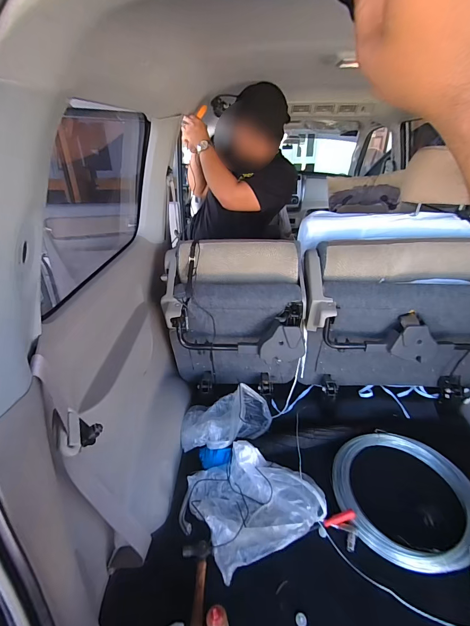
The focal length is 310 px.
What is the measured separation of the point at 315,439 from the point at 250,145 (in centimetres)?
119.1

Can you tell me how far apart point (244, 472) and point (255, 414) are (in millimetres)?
253

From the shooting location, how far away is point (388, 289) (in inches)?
37.87

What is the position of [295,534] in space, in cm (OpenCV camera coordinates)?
(16.2, 59.0, 81.4)

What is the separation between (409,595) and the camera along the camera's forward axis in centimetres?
79.4

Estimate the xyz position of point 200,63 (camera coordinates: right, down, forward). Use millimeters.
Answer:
(-144, -1052, 1288)

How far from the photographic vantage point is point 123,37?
116.4cm

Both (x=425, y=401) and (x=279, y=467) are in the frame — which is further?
(x=425, y=401)

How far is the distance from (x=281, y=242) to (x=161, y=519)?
926mm

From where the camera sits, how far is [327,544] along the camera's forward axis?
845 millimetres

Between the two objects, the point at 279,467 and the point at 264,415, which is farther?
the point at 264,415

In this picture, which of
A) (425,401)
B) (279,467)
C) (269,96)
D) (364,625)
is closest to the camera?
(364,625)

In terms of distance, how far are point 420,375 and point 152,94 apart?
5.424 feet

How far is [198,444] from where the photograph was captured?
105.0 centimetres

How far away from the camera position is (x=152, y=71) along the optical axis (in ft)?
4.20

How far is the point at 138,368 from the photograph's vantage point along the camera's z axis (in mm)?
886

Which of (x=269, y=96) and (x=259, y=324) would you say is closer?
(x=259, y=324)

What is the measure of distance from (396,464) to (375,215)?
91.3cm

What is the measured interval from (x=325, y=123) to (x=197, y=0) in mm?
1577

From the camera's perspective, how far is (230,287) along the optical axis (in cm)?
100.4

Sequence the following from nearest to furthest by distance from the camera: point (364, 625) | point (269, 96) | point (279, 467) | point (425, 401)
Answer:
point (364, 625) → point (279, 467) → point (269, 96) → point (425, 401)

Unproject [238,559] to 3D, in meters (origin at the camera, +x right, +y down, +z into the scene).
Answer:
(0.010, 0.625, 0.774)

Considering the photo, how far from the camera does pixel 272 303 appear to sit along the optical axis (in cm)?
98.0
